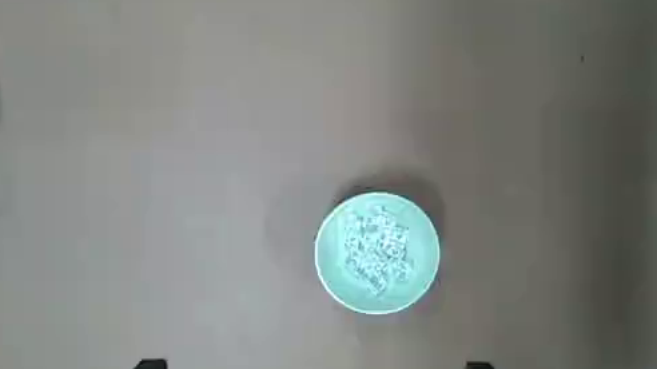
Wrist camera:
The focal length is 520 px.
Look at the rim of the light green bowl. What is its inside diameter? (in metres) 0.125
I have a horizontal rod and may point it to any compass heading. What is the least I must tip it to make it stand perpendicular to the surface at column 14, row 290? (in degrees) 90
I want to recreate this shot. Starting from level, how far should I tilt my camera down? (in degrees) 84
